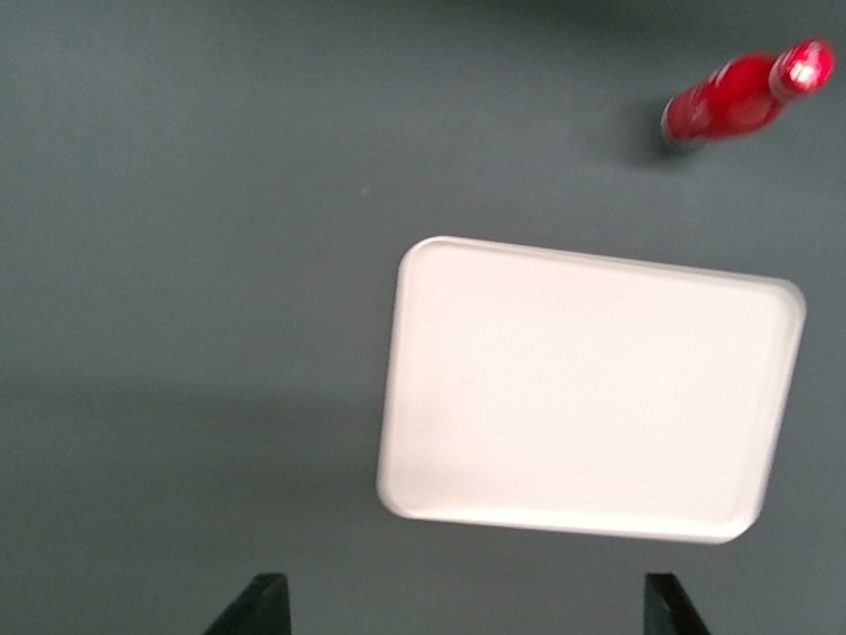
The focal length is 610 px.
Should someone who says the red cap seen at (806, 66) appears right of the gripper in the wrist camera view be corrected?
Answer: no
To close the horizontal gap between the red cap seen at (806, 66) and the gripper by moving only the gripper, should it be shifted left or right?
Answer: right
